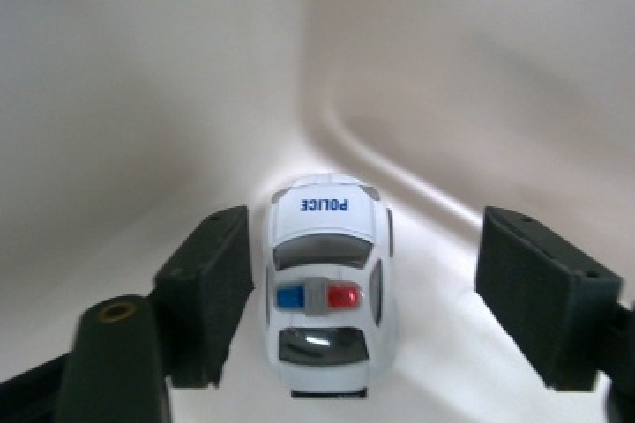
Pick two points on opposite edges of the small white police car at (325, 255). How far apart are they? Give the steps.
Physical size ≈ 6.6 cm
Opposite edges: (323, 175), (330, 395)
Size in pixels = √((330 - 323)² + (395 - 175)²) = 220 px
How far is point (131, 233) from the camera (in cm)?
14.8
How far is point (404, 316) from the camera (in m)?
0.13
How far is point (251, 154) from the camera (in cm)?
14.7
